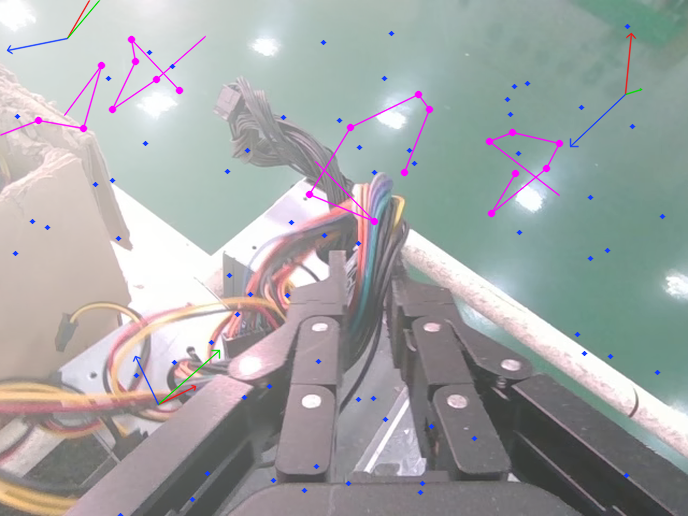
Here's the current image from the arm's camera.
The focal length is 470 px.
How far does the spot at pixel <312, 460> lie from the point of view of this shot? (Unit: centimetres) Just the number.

7.4

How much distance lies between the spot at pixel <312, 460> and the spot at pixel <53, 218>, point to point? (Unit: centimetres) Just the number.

23.1

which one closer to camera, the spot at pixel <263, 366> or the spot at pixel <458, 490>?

spot at pixel <458, 490>

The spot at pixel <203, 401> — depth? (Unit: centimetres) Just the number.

8.8

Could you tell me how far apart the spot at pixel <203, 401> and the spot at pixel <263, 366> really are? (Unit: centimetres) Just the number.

1.5

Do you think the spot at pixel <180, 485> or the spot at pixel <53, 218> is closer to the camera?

spot at pixel <180, 485>

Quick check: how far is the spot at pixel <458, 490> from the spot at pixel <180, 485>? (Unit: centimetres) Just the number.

4.4

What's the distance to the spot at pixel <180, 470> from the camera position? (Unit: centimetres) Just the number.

7.4

